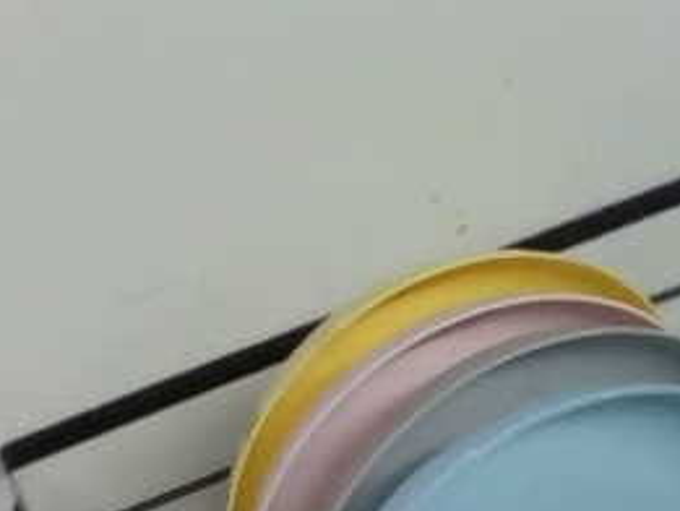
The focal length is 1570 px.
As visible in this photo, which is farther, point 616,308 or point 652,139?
point 652,139

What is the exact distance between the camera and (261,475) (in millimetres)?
559

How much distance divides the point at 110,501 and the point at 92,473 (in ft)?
0.060

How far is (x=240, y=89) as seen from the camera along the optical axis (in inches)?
23.10

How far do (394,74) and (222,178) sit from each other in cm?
7.9

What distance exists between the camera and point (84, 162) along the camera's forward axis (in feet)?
1.887

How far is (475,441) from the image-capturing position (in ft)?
1.635

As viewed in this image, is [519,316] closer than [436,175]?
Yes

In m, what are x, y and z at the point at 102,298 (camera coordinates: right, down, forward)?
(-0.091, 0.017, 0.607)

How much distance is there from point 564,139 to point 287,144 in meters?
0.125

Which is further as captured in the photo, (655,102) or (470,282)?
(655,102)

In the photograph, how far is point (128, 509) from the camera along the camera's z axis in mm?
665

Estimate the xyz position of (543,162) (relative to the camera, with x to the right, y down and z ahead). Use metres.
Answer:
(0.085, -0.039, 0.660)

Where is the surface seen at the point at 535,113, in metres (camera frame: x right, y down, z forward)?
(0.080, -0.059, 0.646)

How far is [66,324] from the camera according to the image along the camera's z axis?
0.606m

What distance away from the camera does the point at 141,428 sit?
2.122 feet

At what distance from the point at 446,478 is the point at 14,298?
18.9cm

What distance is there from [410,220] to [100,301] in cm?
13.2

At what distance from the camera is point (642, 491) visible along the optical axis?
55.1 cm

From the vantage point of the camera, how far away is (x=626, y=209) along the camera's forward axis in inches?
27.03

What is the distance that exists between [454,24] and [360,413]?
0.168 meters
